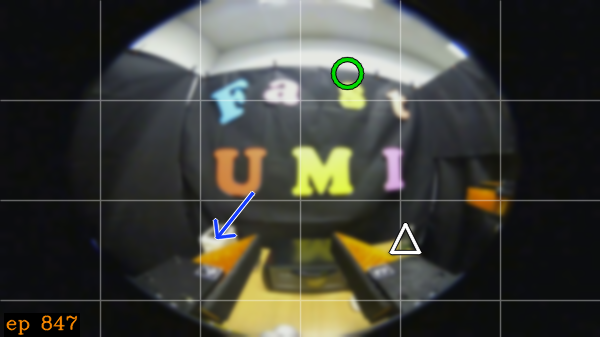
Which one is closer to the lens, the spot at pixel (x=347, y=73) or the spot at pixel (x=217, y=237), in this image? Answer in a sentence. That would be the spot at pixel (x=217, y=237).
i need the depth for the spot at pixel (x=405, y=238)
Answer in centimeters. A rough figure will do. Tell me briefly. 45 centimetres, roughly.
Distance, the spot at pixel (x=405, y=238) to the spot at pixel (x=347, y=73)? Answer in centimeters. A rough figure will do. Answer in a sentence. I'd say 113 centimetres.
